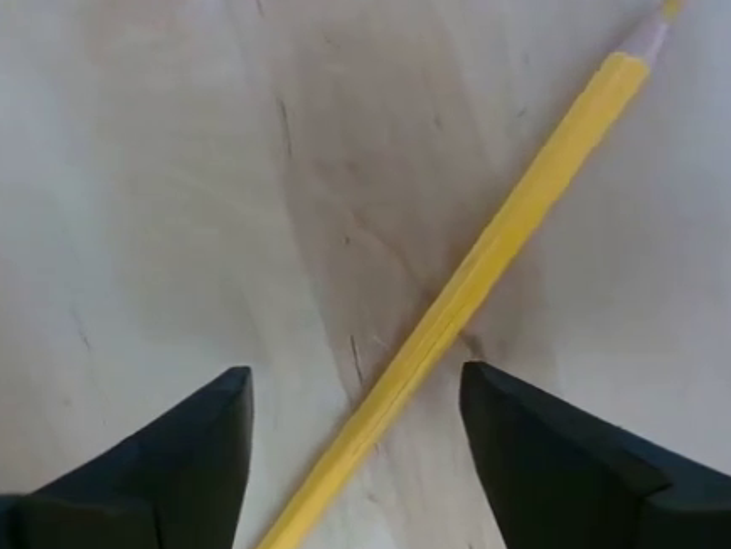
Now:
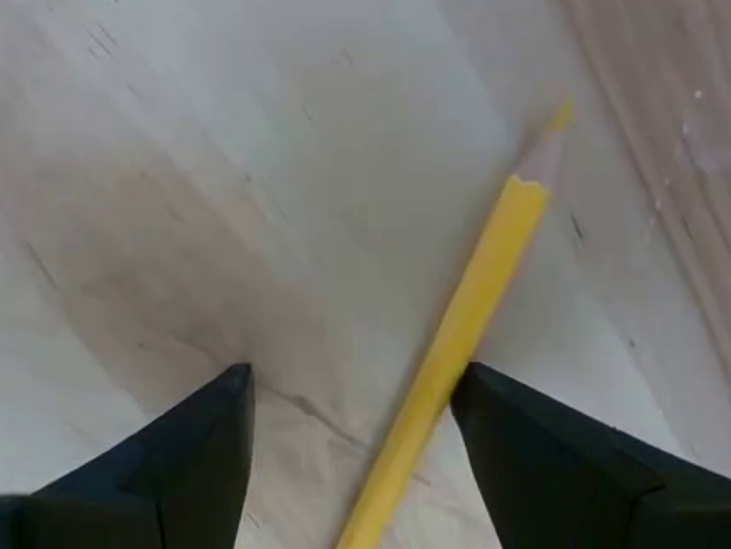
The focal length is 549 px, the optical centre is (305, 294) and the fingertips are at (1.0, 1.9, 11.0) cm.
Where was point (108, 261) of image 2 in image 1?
[351, 144]
